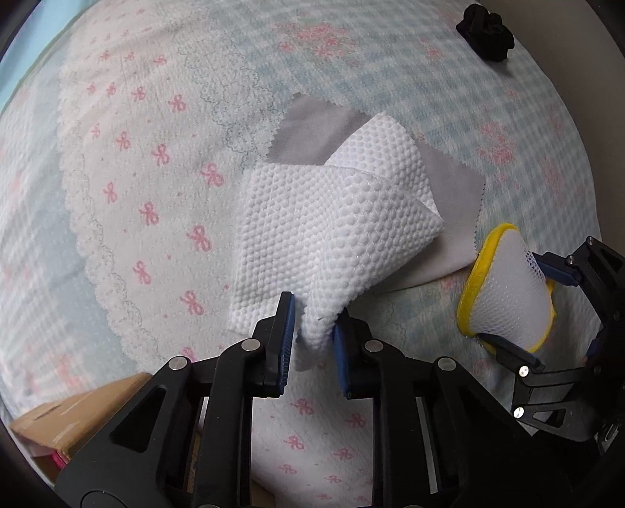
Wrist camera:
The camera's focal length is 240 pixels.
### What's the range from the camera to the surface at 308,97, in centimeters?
12.9

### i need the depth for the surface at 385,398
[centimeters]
5.2

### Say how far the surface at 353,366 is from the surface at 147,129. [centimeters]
17.7

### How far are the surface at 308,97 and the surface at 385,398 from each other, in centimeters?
15.2

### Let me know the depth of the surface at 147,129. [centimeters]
12.1

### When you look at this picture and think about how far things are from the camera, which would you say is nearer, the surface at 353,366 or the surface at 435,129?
surface at 353,366

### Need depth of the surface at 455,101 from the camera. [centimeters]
13.7

